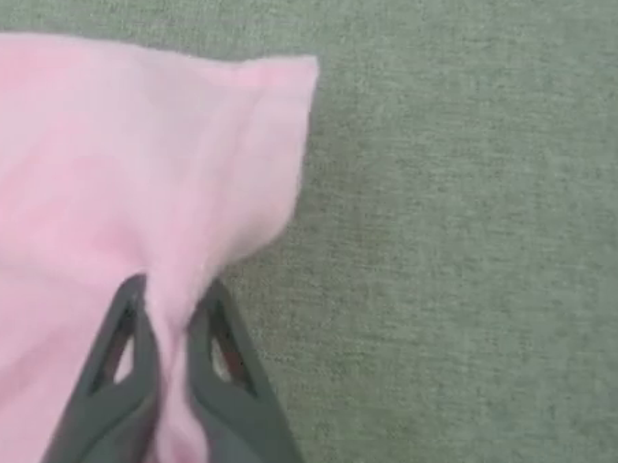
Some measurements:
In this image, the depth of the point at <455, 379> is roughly 16.6 centimetres.
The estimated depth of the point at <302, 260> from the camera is 17.2 centimetres.
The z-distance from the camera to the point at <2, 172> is 14.4 centimetres.
